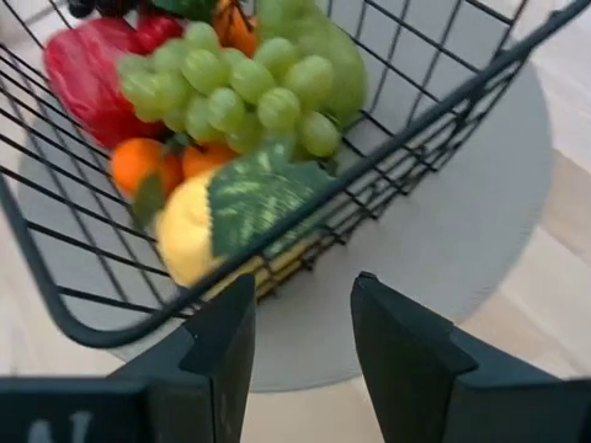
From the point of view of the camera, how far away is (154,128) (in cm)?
25.0

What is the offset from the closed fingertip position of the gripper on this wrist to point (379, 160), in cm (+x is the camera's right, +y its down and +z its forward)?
(2.1, -3.6, 1.0)

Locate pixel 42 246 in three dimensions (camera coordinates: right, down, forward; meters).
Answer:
(-0.173, 0.017, 0.260)

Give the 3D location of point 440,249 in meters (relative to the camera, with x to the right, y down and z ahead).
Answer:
(0.082, 0.016, 0.233)

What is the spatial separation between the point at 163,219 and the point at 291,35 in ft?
0.385

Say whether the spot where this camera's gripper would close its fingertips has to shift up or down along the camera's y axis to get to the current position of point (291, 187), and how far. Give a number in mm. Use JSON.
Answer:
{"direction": "up", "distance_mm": 31}

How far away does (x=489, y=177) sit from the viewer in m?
0.248

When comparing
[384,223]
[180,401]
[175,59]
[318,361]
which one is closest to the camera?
[180,401]

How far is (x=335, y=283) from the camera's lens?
23.1cm

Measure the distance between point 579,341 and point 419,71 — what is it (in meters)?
0.193

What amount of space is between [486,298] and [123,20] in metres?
0.273

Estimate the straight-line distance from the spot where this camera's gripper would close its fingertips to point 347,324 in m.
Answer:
0.120

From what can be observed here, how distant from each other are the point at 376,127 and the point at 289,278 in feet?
0.395

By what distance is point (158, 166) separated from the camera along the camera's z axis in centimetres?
22.8

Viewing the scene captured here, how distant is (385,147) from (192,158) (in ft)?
0.485

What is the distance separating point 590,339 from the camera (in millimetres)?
208

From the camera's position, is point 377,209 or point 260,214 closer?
point 260,214

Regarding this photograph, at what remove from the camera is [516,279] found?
0.223 meters

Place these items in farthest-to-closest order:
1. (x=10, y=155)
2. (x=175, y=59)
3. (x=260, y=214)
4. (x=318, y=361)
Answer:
(x=10, y=155)
(x=318, y=361)
(x=175, y=59)
(x=260, y=214)

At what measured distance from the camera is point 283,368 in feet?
0.703

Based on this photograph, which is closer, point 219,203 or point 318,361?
point 219,203

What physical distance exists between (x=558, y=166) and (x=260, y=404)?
0.731ft

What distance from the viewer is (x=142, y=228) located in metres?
0.241

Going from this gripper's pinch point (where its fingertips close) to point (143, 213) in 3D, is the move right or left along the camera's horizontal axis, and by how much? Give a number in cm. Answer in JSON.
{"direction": "left", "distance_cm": 9.2}

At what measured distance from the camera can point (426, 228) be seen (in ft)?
0.784

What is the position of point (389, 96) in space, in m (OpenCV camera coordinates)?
(0.065, -0.088, 0.282)

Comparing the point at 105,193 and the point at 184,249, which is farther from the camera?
the point at 105,193
